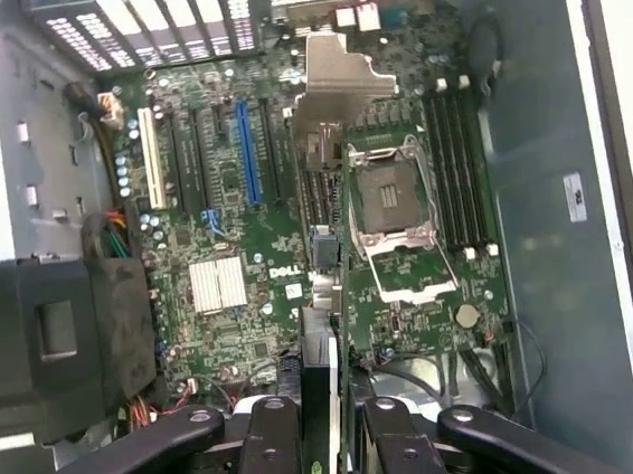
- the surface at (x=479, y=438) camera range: 3.6 inches
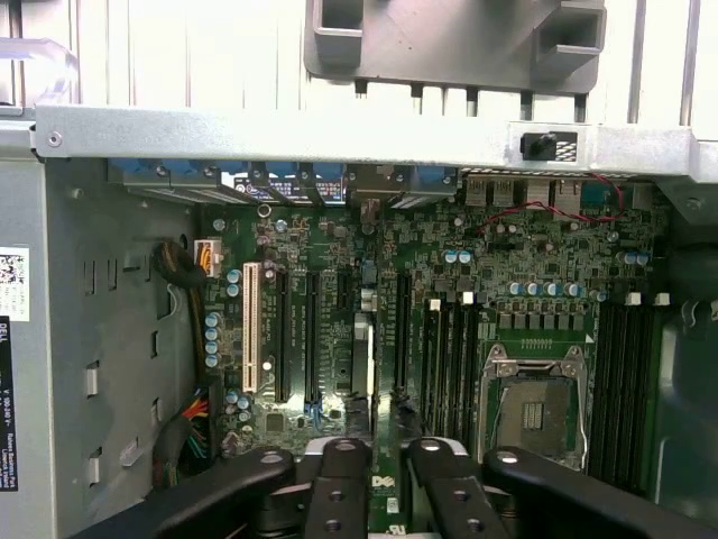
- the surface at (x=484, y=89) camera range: 12.4 inches
